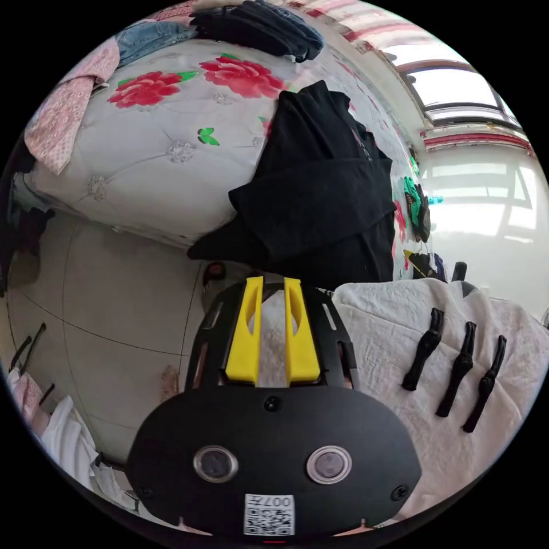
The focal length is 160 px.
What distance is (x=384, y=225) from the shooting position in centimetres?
40.2

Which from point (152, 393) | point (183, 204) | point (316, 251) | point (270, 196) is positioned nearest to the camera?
point (183, 204)

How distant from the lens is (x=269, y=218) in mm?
207

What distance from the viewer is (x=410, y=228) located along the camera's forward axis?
701 mm

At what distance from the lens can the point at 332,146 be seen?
0.841ft

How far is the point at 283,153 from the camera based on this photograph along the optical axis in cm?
20.4

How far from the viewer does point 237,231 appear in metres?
0.199

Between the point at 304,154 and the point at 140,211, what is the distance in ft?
0.869

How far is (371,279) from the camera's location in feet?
1.176

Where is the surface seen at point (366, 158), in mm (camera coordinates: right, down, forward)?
(275, -367, 360)

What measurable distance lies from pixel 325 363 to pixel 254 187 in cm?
20.6

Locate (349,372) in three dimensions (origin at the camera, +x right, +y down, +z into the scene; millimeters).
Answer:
(33, 42, 61)

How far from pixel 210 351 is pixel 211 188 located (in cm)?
17.8

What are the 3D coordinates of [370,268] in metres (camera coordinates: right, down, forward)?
(0.228, -0.025, 0.347)

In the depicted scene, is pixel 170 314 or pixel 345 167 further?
pixel 170 314

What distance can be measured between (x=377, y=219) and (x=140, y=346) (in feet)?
4.122

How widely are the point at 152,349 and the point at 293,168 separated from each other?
1107 mm

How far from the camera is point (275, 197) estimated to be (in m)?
0.205

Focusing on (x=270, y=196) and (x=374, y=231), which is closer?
(x=270, y=196)

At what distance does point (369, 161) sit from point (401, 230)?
37.1cm

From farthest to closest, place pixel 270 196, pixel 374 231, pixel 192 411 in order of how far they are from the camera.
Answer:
pixel 374 231 > pixel 270 196 > pixel 192 411

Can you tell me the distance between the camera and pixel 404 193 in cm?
66.0

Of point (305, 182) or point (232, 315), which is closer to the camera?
point (232, 315)
